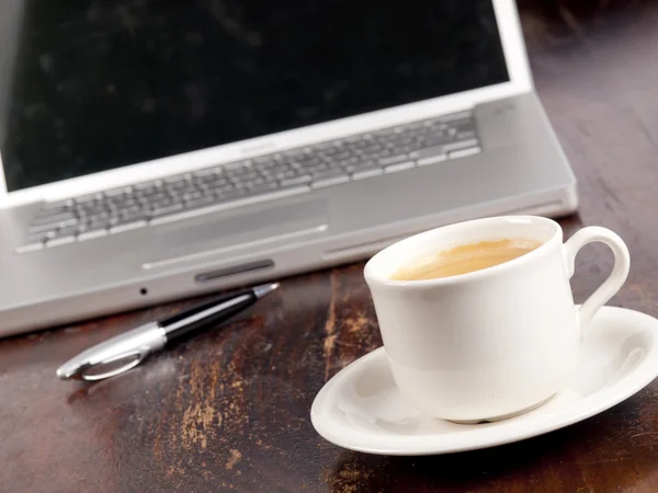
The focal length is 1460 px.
The real width of the white coffee cup seen at (488, 319) is roughly 76 millimetres.
Looking at the laptop keyboard seen at (253, 181) and the white coffee cup seen at (488, 319), what sits nearer the lens is the white coffee cup.
Tip to tip, the laptop keyboard seen at (253, 181) measures about 288 millimetres.
